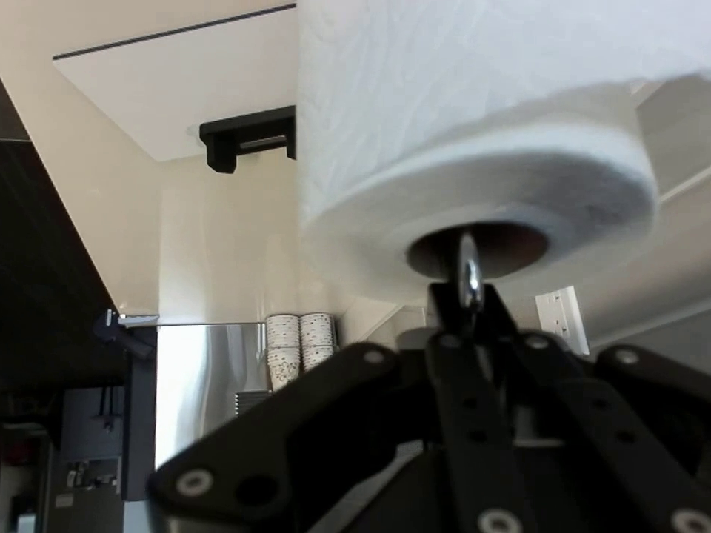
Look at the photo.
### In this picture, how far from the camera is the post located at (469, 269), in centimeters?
Maybe 14.8 cm.

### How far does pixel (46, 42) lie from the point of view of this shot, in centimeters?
Pixel (46, 42) sits about 52.0 cm away.

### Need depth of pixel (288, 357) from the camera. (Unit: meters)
Depth: 1.461 m.

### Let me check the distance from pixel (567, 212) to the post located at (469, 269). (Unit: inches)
That's roughly 1.1 in.

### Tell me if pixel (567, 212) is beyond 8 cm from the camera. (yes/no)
Yes

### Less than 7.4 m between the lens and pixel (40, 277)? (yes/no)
Yes

